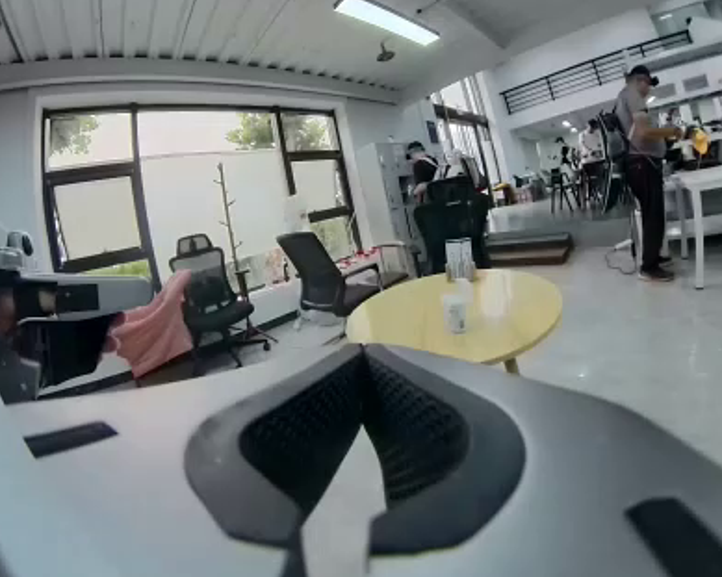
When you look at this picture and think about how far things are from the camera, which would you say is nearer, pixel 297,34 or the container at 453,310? The closer one is the container at 453,310.
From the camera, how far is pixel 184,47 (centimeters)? It's roughly 175 cm from the lens.
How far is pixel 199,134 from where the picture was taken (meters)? Pixel 199,134 sits about 2.59 m away.
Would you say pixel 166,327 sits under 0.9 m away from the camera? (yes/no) No
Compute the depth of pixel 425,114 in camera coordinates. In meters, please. Looks like 4.52 m.
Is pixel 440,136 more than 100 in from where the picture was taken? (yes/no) Yes
